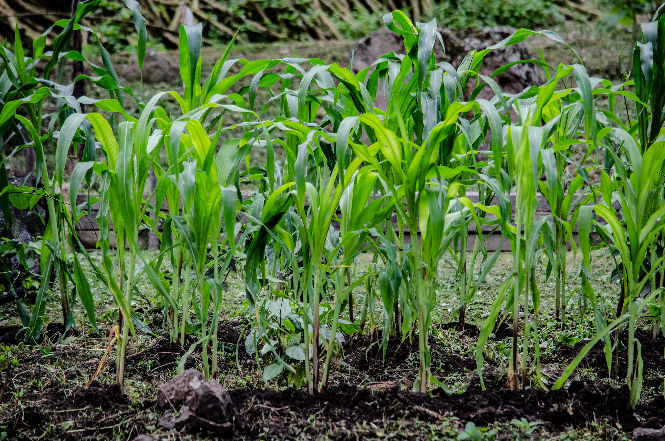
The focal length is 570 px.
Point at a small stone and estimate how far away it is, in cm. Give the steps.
Position in the image: (211, 402)
Edge pixels: (194, 393), (231, 413)
Size in pixels = √((231 − 194)² + (413 − 393)²) = 42 px
Physical size ≈ 14.0 cm
Depth = focal length × physical size ÷ size in pixels = 570 × 14.0 ÷ 42 = 190.0 cm
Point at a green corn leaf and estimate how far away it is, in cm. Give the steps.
Position in the image: (490, 326)
Edge pixels: (481, 386), (502, 237)
Size in pixels = √((502 − 481)² + (386 − 237)²) = 150 px
Physical size ≈ 52.0 cm
Depth = focal length × physical size ÷ size in pixels = 570 × 52.0 ÷ 150 = 197.6 cm
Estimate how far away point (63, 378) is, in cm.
233.0
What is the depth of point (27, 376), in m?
2.36
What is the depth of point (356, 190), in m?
2.06
